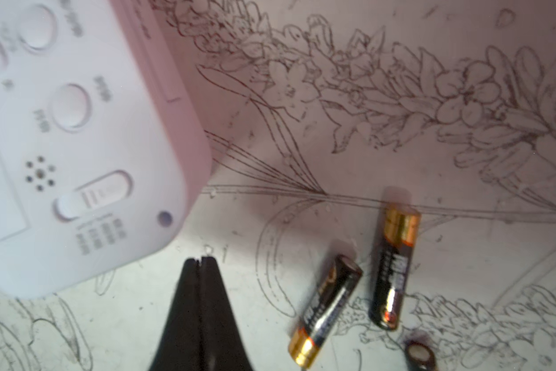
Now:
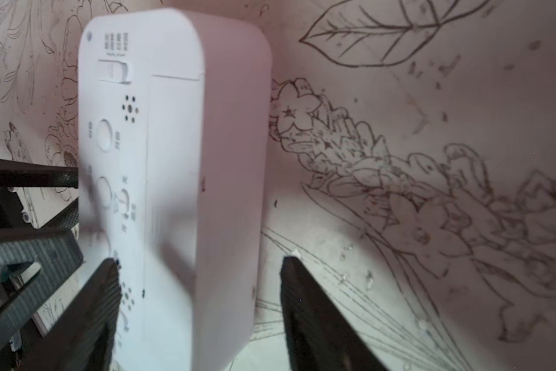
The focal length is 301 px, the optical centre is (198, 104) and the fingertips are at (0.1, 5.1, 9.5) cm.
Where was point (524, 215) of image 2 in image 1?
[349, 61]
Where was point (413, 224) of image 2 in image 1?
[284, 83]
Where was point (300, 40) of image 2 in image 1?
out of view
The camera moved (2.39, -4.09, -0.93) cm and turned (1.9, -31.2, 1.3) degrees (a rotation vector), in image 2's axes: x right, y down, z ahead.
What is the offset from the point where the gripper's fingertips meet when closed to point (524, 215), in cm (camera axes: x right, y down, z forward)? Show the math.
Match in image 1: (349, 61)
Lens distortion: small
With the camera's turn undone = (349, 61) rotated by (-1.9, 31.2, -1.3) degrees = (672, 38)
Shift in y = 38 − 215 = -177 px
Pixels from centre = 38 − 104 = -66 px
Depth = (focal length × move down − pixels from centre × move ahead) ÷ shift = (301 × (-4.09) − (-66) × (-0.93)) ÷ (-177) = (-1231.09 − 61.38) ÷ (-177) = -1292.47 ÷ (-177) = 7.3 cm
Right of the camera ≈ 7.9 cm
Down from the camera ≈ 2.5 cm
From the fingertips = (right, down, depth) − fingertips = (7.9, 2.5, 7.3) − (0.1, 5.1, 9.5) = (7.8, -2.6, -2.2) cm
Between the fingers? no
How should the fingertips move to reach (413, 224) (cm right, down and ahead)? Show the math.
Match in image 1: (284, 83)
Lens distortion: small
With the camera's turn undone = (284, 83) rotated by (-1.9, 31.2, -1.3) degrees = (521, 82)
Shift in y = 82 − 224 = -142 px
Pixels from centre = 82 − 104 = -22 px
Depth = (focal length × move down − pixels from centre × move ahead) ÷ shift = (301 × (-4.09) − (-22) × (-0.93)) ÷ (-142) = (-1231.09 − 20.46) ÷ (-142) = -1251.55 ÷ (-142) = 8.8 cm
Right of the camera ≈ 6.3 cm
Down from the camera ≈ 3.3 cm
From the fingertips = (right, down, depth) − fingertips = (6.3, 3.3, 8.8) − (0.1, 5.1, 9.5) = (6.2, -1.8, -0.7) cm
Between the fingers? no
